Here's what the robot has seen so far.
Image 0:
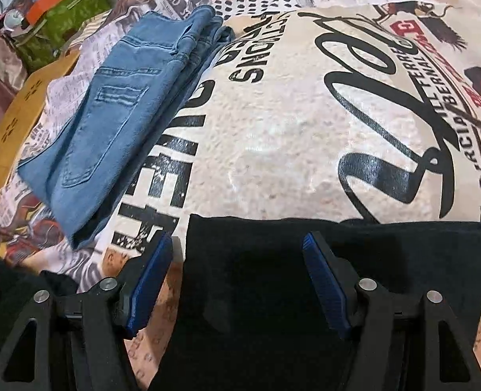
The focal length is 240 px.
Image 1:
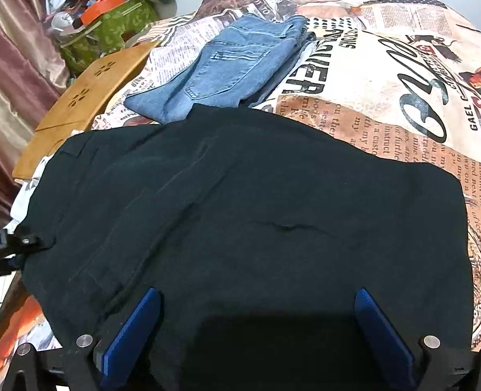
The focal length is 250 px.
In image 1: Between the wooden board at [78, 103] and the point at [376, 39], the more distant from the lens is the wooden board at [78, 103].
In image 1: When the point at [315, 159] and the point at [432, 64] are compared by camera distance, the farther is the point at [432, 64].
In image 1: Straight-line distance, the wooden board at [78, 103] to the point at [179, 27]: 33 centimeters.
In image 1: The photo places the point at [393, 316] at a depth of 7 centimeters.
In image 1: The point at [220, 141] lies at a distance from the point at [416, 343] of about 17 centimeters.
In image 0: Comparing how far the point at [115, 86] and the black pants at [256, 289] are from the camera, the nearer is the black pants at [256, 289].
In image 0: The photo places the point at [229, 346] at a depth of 10 centimeters.
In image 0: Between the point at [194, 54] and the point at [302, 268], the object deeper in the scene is the point at [194, 54].
